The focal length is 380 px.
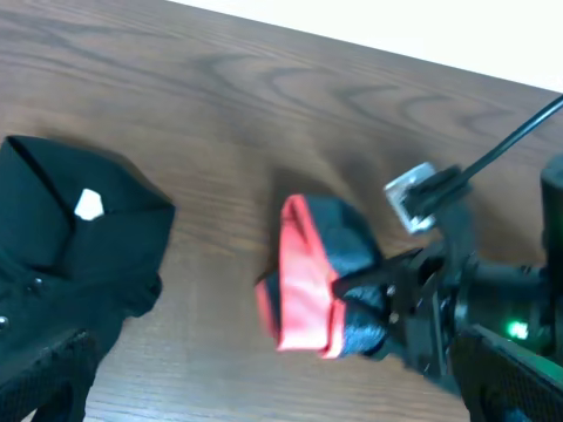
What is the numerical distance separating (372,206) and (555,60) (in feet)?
1.311

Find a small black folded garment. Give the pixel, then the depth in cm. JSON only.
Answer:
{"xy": [40, 247], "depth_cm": 34.3}

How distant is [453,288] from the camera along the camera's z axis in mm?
246

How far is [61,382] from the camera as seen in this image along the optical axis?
8.0cm

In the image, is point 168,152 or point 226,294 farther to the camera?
point 168,152

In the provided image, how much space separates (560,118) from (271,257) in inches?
21.78

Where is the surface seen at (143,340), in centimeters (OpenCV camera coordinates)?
(-14.0, 13.2, 38.3)

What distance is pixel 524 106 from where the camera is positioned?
62.6cm

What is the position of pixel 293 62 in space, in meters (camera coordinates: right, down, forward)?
(0.017, -0.213, 0.546)

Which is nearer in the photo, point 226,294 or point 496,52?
point 226,294

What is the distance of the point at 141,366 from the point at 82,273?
0.360 ft

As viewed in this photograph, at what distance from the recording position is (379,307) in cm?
30.5

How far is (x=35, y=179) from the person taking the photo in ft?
1.125

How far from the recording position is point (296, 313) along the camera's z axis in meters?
0.323

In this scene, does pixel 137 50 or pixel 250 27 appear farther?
pixel 250 27

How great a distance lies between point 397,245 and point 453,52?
0.333 metres

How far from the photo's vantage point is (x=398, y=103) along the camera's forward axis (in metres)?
0.565

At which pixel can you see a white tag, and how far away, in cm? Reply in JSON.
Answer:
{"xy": [88, 204], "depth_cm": 38.6}

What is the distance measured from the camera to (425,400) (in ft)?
1.408
